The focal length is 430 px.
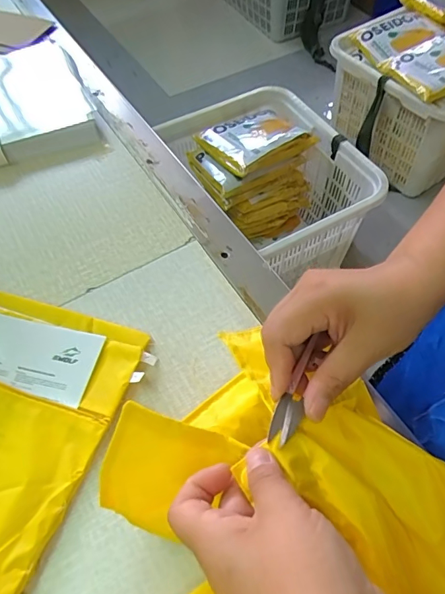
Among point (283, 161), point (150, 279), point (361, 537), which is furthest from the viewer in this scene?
point (283, 161)

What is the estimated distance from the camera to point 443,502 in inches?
10.30

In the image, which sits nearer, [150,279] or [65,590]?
[65,590]

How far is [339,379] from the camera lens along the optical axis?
0.254m

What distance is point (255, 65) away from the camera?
8.268 ft

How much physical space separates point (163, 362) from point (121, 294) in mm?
94

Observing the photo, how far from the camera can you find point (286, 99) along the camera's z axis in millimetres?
1455

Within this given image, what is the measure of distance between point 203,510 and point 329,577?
0.075m

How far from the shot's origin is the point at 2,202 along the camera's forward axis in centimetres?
53.4

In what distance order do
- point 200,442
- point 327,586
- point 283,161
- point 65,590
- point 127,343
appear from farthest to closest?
point 283,161, point 127,343, point 65,590, point 200,442, point 327,586

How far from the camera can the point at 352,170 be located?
1283 mm

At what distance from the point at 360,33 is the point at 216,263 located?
5.514 ft

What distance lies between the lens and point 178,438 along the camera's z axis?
0.896 ft

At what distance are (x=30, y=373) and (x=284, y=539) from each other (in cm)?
30.4

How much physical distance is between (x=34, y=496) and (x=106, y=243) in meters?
0.268

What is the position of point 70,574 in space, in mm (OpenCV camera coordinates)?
(-114, 209, 328)

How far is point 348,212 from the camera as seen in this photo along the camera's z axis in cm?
112.0

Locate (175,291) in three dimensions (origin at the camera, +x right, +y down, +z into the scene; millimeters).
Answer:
(-49, -6, 457)

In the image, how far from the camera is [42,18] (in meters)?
0.753

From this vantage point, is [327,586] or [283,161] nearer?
[327,586]

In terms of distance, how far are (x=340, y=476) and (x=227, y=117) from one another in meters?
1.362

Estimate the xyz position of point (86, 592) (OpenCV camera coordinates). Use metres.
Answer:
(-0.100, 0.218, 0.321)

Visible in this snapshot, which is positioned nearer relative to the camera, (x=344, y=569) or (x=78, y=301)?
(x=344, y=569)
